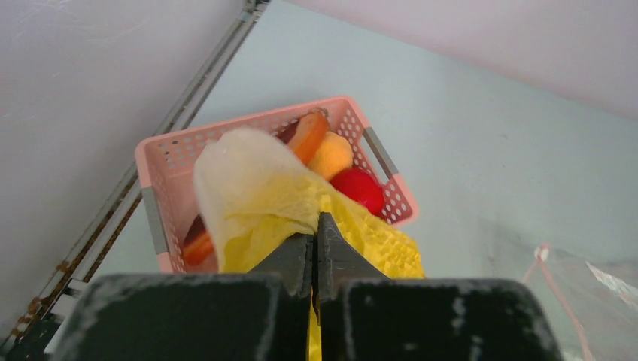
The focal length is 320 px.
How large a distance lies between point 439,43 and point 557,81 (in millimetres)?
263

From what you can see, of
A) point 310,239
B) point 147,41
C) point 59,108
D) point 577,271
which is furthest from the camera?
point 577,271

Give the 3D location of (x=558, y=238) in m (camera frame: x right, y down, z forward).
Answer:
(0.381, 0.091, 0.515)

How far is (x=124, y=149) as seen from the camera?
468 mm

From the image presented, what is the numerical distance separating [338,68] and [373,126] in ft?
0.472

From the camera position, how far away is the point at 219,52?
61.0cm

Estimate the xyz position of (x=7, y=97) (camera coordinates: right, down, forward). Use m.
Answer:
(-0.280, -0.075, 0.286)

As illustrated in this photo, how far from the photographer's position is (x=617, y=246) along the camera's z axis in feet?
1.726

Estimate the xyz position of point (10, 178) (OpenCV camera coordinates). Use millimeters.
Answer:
(-306, -3, 315)

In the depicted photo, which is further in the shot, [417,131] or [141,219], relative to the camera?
[417,131]

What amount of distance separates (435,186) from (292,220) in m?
0.438

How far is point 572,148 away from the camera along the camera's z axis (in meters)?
0.619

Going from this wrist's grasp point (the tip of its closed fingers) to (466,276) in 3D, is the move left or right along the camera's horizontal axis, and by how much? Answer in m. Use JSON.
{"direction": "right", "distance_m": 0.209}

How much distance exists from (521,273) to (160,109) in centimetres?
61.3

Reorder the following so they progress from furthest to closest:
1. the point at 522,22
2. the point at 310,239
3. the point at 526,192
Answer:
the point at 522,22, the point at 526,192, the point at 310,239

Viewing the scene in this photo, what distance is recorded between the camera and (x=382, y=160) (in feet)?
1.402

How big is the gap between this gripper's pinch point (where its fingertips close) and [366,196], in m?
0.267

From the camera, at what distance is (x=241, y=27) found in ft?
2.124

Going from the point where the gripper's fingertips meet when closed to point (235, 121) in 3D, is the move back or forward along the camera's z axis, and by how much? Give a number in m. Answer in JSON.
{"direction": "forward", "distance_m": 0.270}

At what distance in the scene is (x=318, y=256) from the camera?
0.315ft

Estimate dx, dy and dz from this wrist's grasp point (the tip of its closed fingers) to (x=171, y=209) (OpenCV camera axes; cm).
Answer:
(-19.5, 1.9, 27.6)

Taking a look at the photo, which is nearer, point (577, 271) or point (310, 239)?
point (310, 239)

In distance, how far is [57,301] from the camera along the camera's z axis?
0.379 m

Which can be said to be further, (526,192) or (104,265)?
(526,192)

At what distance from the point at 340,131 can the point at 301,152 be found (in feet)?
0.414

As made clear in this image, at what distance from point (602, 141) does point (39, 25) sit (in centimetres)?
89.6

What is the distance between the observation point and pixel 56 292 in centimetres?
40.3
